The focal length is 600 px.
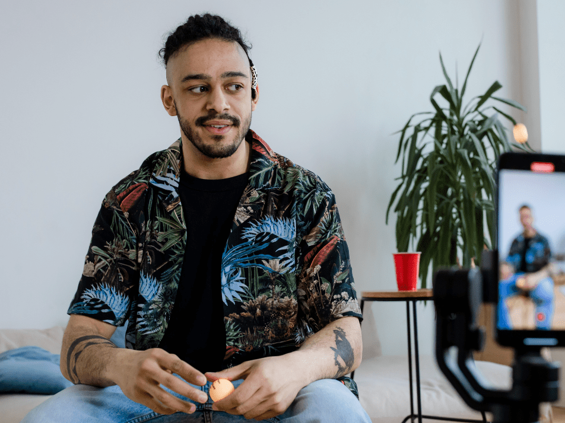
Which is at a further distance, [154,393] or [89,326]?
[89,326]

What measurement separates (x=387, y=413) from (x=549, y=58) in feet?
7.84

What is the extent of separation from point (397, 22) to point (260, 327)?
8.57 ft

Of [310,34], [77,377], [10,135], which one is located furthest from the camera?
[310,34]

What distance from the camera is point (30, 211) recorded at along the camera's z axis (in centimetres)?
250

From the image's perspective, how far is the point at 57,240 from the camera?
2.53 m

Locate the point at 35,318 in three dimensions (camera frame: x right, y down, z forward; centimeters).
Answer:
(-98, 43, 248)

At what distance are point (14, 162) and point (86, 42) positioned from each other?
59cm

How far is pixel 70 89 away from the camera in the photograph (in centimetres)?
260

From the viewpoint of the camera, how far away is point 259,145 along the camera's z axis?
4.63 ft

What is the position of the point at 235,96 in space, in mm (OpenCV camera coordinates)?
(-105, -258, 1366)

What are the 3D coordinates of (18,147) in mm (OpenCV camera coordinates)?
(-1050, -255, 2493)

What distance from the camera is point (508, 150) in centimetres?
294

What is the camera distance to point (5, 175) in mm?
2466

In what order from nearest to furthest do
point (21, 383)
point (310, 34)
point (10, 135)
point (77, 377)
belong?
point (77, 377) < point (21, 383) < point (10, 135) < point (310, 34)

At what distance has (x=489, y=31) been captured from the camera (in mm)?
3608

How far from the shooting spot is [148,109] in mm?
2749

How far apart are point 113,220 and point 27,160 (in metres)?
1.42

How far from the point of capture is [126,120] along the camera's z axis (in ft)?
8.86

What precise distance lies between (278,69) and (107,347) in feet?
7.16

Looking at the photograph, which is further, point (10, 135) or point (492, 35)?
point (492, 35)

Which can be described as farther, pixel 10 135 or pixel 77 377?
pixel 10 135

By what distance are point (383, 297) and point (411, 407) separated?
493 millimetres
